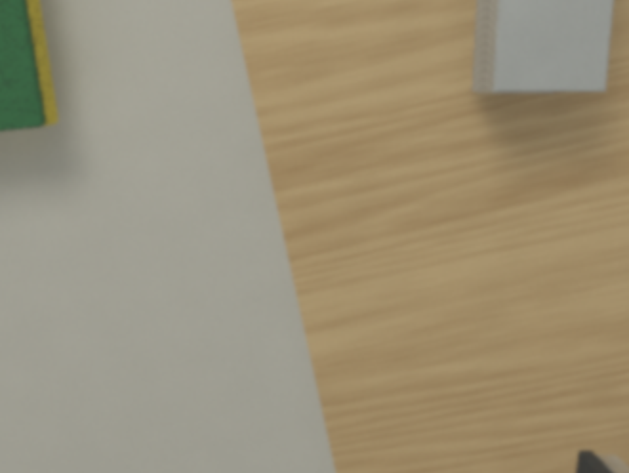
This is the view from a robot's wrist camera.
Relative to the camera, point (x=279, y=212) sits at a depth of 34.4 cm.
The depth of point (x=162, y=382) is 35.8 cm.
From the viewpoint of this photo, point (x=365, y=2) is 32.8 cm away.
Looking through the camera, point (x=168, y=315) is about 35.2 cm away.
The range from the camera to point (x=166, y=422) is 36.2 cm.
